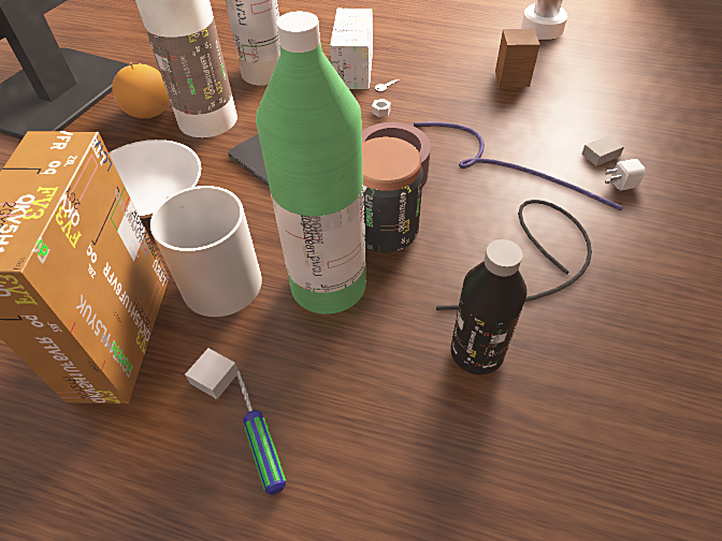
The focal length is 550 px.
Give me the depth of the jar @ (391, 193). Tell me briefly.
0.588 m or so.
Checking: how far is the box @ (352, 46) from my camera right now? Answer in a sentence.
I'd say 0.831 m.
Checking: how far is the spot at pixel (537, 520) from my camera right now? Answer in a sentence.
I'd say 0.469 m.
How far away does the spot at pixel (658, 350) sit from the point where this was shot? Answer in a sentence.
It's 0.570 m away.
The box @ (352, 46) is how far from the jar @ (391, 193)? Tell me briefly.
Just about 0.357 m.
Compare the depth of the block @ (212, 373) and the spot at pixel (341, 70). Which is farther? Tell me briefly.
The spot at pixel (341, 70).
